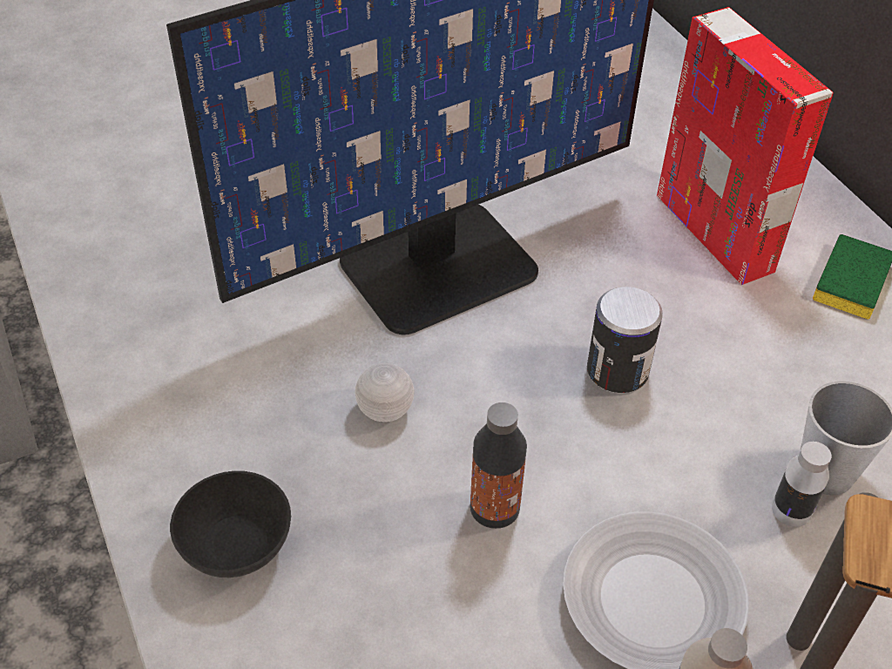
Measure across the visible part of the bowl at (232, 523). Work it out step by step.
True span: about 12.0 cm
Edges: (170, 523), (289, 523)
Span in pixels = 289 - 170 = 119 px
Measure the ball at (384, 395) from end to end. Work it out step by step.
True span: about 6.4 cm
Edges: (384, 363), (384, 421)
Span in pixels = 421 - 363 = 58 px
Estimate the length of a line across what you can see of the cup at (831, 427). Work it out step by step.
True span: about 8.6 cm
Edges: (808, 409), (872, 460)
Span in pixels = sqrt((872 - 808)^2 + (460 - 409)^2) = 82 px
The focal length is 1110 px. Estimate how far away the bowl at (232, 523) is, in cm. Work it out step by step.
Depth = focal length * true span / span in pixels = 1110 * 12.0 / 119 = 111.9 cm
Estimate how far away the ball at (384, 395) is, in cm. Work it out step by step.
Depth = focal length * true span / span in pixels = 1110 * 6.4 / 58 = 122.5 cm
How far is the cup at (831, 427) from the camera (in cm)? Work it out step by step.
Depth = focal length * true span / span in pixels = 1110 * 8.6 / 82 = 116.4 cm
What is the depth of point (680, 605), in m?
1.116
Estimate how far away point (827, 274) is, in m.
1.409
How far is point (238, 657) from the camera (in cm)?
107.7
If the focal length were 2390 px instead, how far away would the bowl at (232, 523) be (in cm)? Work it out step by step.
Depth = focal length * true span / span in pixels = 2390 * 12.0 / 119 = 241.0 cm
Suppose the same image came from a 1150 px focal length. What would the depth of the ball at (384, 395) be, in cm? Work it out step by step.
Depth = focal length * true span / span in pixels = 1150 * 6.4 / 58 = 126.9 cm
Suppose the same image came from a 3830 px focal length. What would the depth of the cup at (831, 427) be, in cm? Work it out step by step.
Depth = focal length * true span / span in pixels = 3830 * 8.6 / 82 = 401.7 cm
